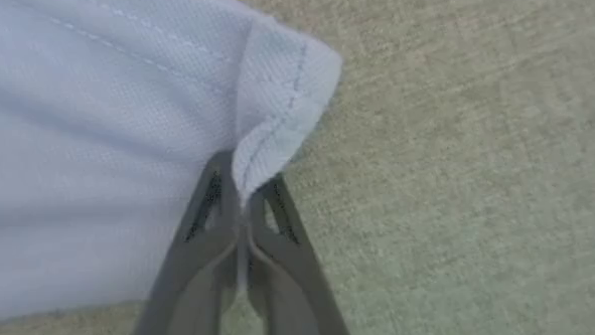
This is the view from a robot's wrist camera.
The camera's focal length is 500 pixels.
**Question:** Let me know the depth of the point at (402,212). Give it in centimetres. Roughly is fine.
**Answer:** 12

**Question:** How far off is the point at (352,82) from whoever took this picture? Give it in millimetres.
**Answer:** 116

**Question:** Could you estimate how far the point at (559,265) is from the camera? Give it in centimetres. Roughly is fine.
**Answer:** 12

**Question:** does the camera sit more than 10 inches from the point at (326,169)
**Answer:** no

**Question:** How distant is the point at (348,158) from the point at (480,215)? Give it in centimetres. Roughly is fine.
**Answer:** 3

